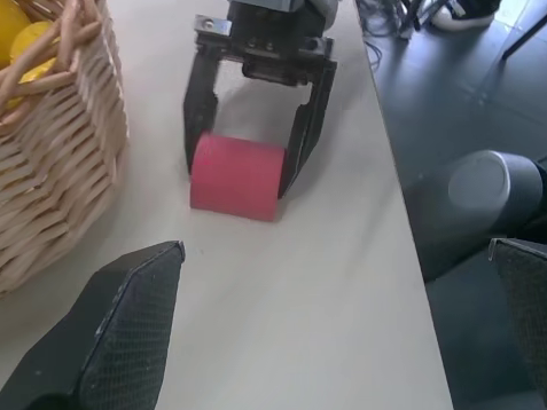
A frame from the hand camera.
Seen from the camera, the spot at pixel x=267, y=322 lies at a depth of 0.22 m.
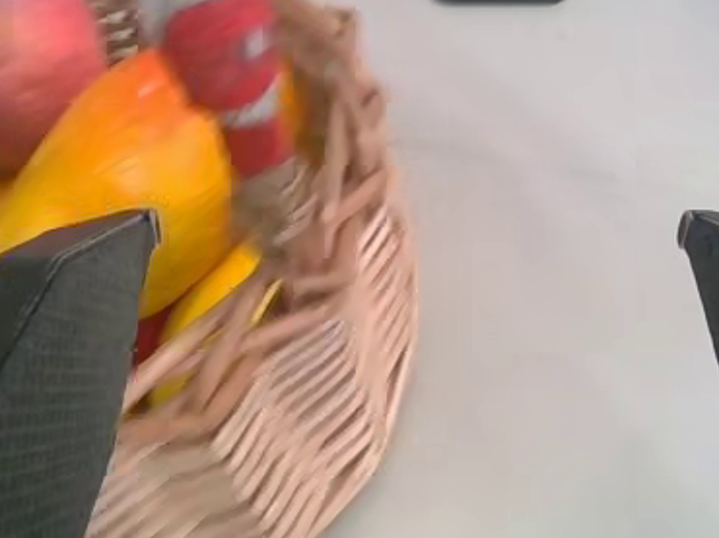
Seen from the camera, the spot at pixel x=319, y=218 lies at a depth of 0.16 m.
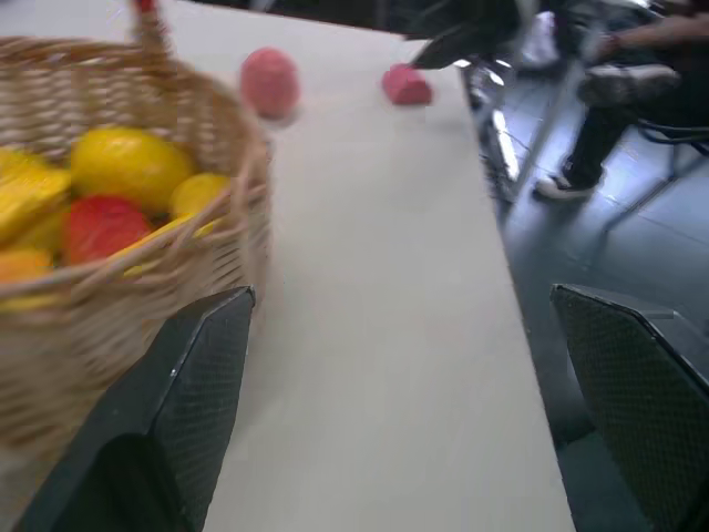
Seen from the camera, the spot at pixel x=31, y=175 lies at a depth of 0.23 m.
